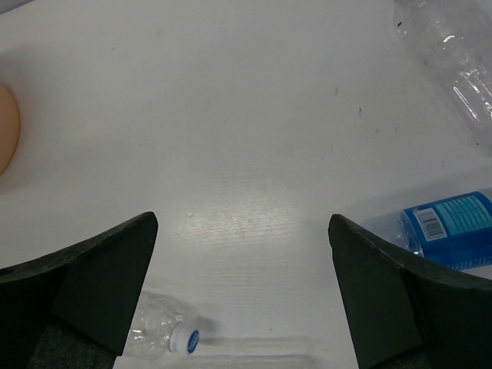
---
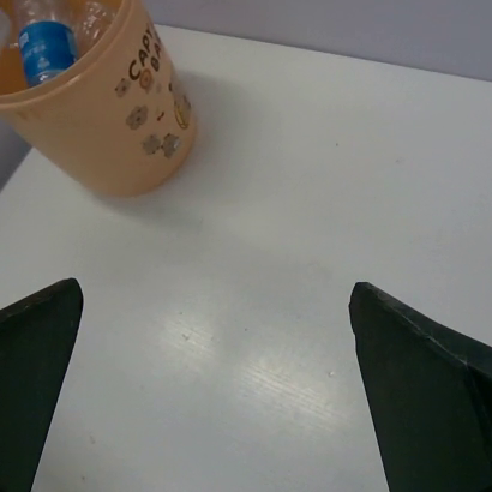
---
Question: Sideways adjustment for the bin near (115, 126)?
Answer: 13.0 cm left.

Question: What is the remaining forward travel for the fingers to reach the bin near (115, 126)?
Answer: 36.0 cm.

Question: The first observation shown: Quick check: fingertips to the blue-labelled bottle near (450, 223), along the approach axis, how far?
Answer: 5.2 cm.

